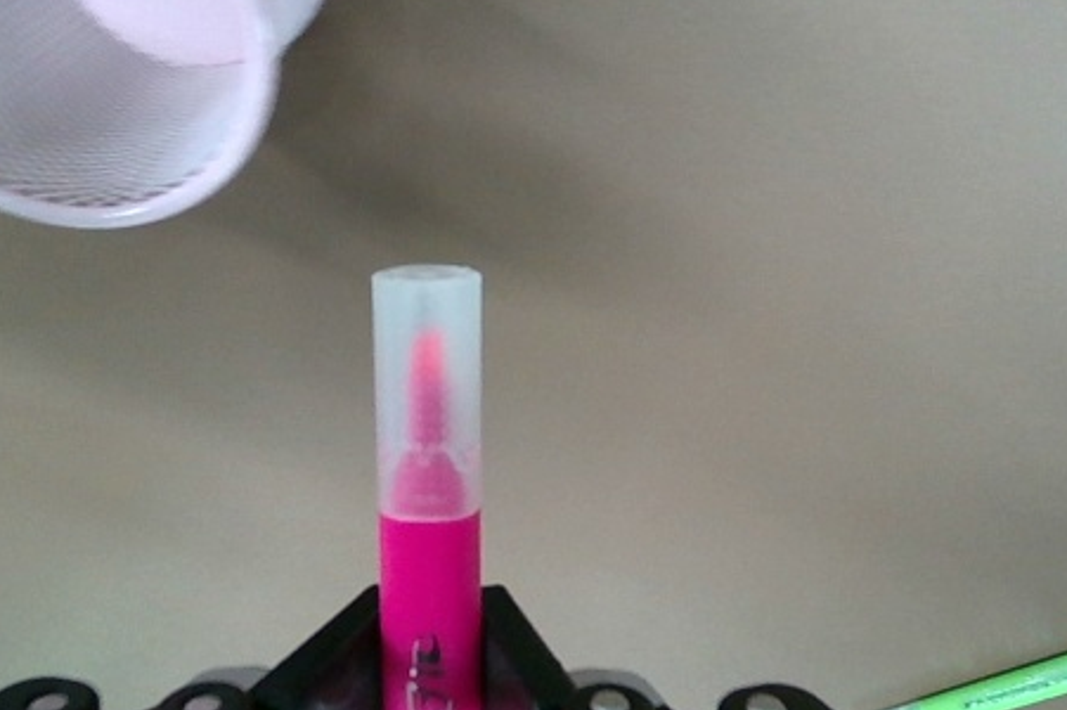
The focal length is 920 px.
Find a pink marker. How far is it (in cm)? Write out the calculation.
Position in the image: (424, 301)
Endpoints: (381, 553), (478, 552)
Apparent size = √((478 - 381)² + (553 - 552)²) = 97 px
True size ≈ 1.5 cm
Distance = focal length · true size / apparent size = 920 · 1.5 / 97 = 14.2 cm
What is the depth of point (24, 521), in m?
0.394
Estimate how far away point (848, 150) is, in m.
0.297
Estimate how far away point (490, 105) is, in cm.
29.0
